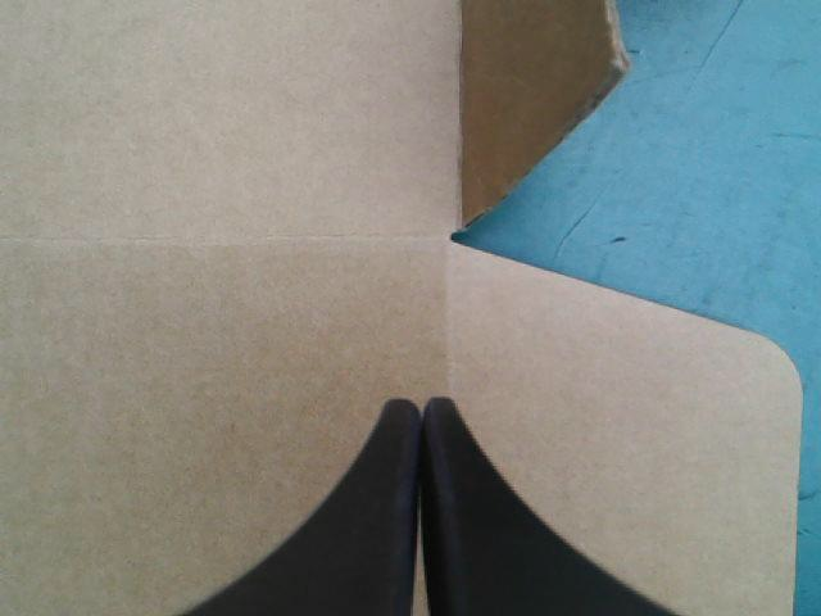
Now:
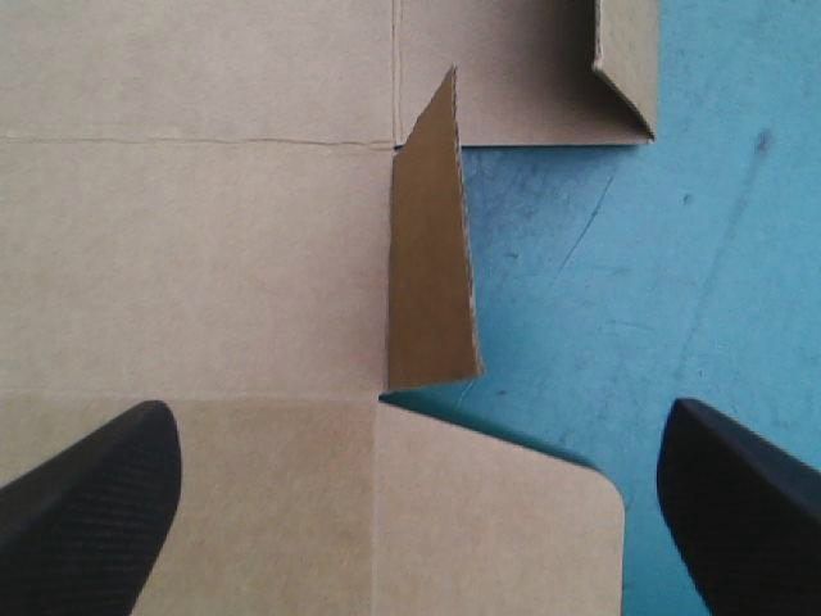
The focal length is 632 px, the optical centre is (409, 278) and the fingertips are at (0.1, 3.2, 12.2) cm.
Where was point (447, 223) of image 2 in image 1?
out of view
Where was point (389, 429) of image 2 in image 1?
[466, 277]
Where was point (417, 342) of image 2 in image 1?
[507, 123]
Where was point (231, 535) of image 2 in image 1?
[269, 419]
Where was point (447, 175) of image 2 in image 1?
out of view
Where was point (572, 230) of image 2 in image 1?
[718, 11]
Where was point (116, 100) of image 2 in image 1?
out of view
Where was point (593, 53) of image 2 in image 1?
out of view
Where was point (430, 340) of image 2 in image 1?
[529, 100]
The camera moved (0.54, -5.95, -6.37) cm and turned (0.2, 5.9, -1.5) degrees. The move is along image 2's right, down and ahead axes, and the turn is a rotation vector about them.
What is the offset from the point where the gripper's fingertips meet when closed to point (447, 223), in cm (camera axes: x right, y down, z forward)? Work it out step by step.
In image 1: out of view, so can't triangulate
Estimated depth ≈ 18.9 cm
Right of the camera = (x - centre x) * depth / focal length = (447 - 409) * 18.9 / 632 = 1.1 cm
Down from the camera = (y - centre y) * depth / focal length = (223 - 278) * 18.9 / 632 = -1.6 cm
Offset = (right, down, depth) - fingertips = (1.1, -1.6, 18.9) - (0.1, 3.2, 12.2) = (1.0, -4.8, 6.7) cm
Is that point where the fingertips would close? no
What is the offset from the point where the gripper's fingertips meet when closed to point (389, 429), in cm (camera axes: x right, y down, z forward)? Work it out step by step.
In image 1: (466, 277)
Lens distortion: small
Corrected for the turn = (466, 277) rotated by (-0.2, -5.9, 1.5) degrees = (401, 280)
Shift in y = 280 - 429 = -149 px
Pixels from centre = 280 - 278 = 2 px
Depth = (focal length * move down - pixels from centre * move ahead) / shift = (632 * (-5.95) - 2 * (-6.37)) / (-149) = (-3760.4 - (-12.74)) / (-149) = -3747.66 / (-149) = 25.2 cm
Right of the camera = (x - centre x) * depth / focal length = (389 - 409) * 25.2 / 632 = -0.8 cm
Down from the camera = (y - centre y) * depth / focal length = (429 - 278) * 25.2 / 632 = 6.0 cm
Offset = (right, down, depth) - fingertips = (-0.8, 6.0, 25.2) - (0.1, 3.2, 12.2) = (-0.9, 2.8, 13.0) cm
Is that point where the fingertips would close? no
